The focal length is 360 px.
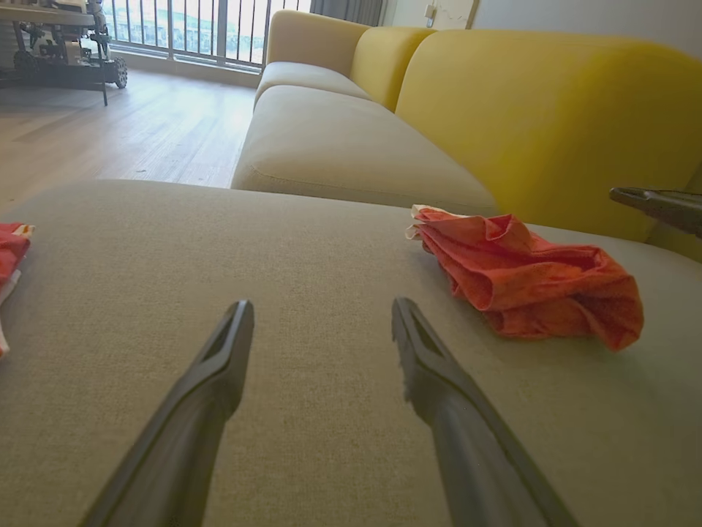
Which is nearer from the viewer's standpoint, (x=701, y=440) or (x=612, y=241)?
(x=701, y=440)

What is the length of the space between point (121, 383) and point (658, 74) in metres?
0.906

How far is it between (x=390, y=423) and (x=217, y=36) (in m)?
4.150

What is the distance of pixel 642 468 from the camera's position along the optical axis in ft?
0.792

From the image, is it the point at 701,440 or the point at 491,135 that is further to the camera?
the point at 491,135

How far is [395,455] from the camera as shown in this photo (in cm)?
20.7

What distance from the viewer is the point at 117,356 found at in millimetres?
212

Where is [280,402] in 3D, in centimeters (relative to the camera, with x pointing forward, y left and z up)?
(21.4, 4.3, -8.6)

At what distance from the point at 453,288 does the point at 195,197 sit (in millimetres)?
315

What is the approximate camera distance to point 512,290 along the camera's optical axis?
0.283 metres

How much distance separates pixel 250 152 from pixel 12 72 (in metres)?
2.586

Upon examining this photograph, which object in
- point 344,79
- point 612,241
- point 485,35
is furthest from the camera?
point 344,79

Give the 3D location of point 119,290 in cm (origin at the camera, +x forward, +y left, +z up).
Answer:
(25.8, 17.7, -2.1)

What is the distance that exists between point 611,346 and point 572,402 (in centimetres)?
6.7

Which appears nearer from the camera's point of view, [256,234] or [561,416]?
[561,416]

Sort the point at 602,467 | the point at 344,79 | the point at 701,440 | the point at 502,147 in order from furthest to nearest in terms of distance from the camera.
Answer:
the point at 344,79
the point at 502,147
the point at 701,440
the point at 602,467

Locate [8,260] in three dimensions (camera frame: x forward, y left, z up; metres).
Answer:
(0.228, 0.243, 0.003)

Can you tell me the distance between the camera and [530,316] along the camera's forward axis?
0.301 metres

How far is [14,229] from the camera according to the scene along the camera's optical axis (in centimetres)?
27.5

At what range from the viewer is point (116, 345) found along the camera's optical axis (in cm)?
21.9

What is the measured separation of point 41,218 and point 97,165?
4.130ft

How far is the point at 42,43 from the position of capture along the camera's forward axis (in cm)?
221.0

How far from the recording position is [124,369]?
8.15 inches
